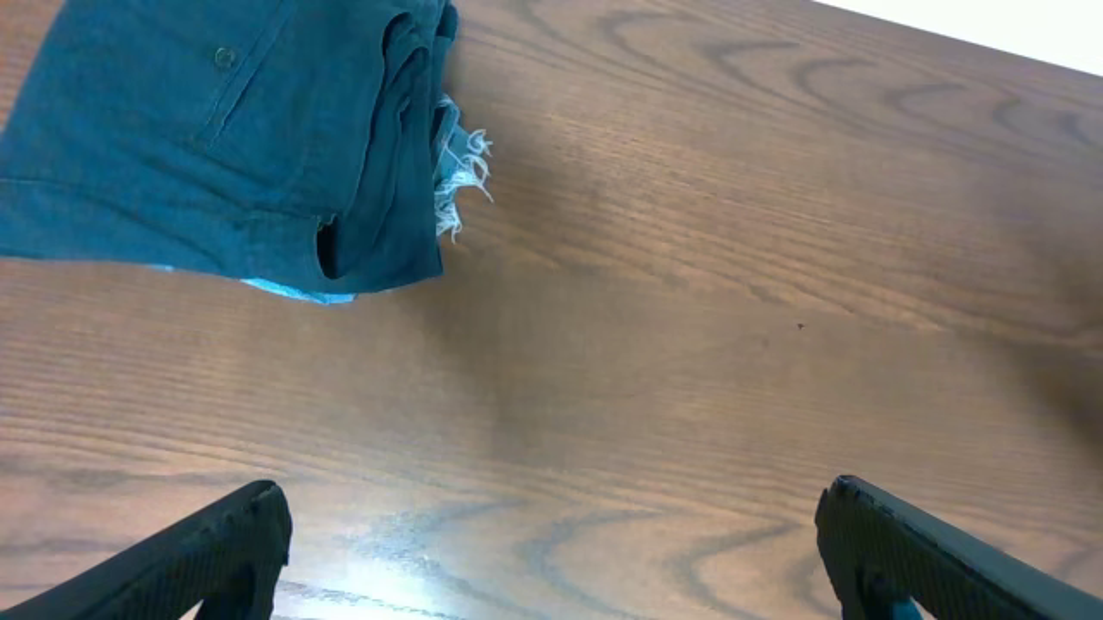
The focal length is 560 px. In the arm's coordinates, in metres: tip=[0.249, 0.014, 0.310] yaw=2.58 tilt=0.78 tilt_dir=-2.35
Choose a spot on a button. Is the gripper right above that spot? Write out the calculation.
Button: at (224, 57)
Going straight down, the gripper lands at: (459, 487)
Offset right in the picture ≈ -0.175 m
Offset up in the picture ≈ 0.275 m
Picture right, in the arm's axes = (cos(yaw), sin(yaw)) = (cos(2.58), sin(2.58)) = (-0.846, 0.533)
Picture up, in the arm's axes = (-sin(yaw), cos(yaw)) = (-0.533, -0.846)
Move = offset right × picture right + offset up × picture up = -0.175 × (-0.846, 0.533) + 0.275 × (-0.533, -0.846) = (0.001, -0.326) m
Goal = tip + move = (0.249, 0.014) + (0.001, -0.326) = (0.250, -0.312) m
Length of the move = √(0.001² + (-0.326)²) = 0.326 m
Lined up (within 0.02 m)? 0.326 ≥ 0.02, so no
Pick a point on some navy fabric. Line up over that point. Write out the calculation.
Navy fabric: at (216, 140)
Going straight down, the gripper lands at: (459, 487)
Offset right in the picture ≈ -0.171 m
Offset up in the picture ≈ 0.213 m
Picture right, in the arm's axes = (cos(yaw), sin(yaw)) = (cos(2.58), sin(2.58)) = (-0.846, 0.533)
Picture up, in the arm's axes = (-sin(yaw), cos(yaw)) = (-0.533, -0.846)
Move = offset right × picture right + offset up × picture up = -0.171 × (-0.846, 0.533) + 0.213 × (-0.533, -0.846) = (0.031, -0.271) m
Goal = tip + move = (0.249, 0.014) + (0.031, -0.271) = (0.280, -0.257) m
Length of the move = √(0.031² + (-0.271)²) = 0.273 m
Lined up to begin with (within 0.02 m)? 0.273 ≥ 0.02, so no
